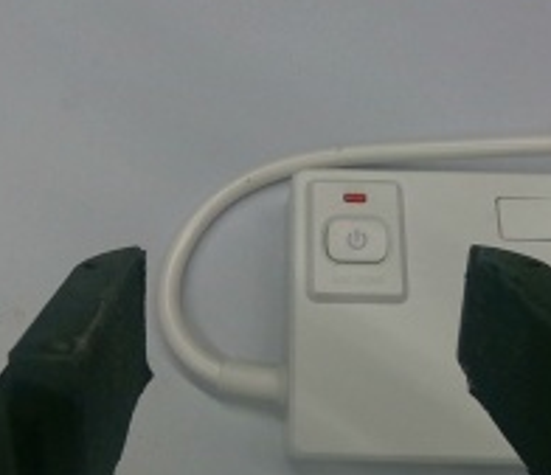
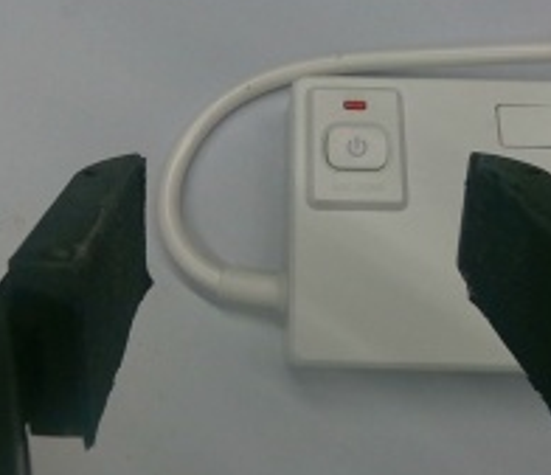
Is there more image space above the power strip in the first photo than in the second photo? Yes
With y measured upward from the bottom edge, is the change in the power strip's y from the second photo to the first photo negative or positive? Negative
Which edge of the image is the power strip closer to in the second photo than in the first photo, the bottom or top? Top
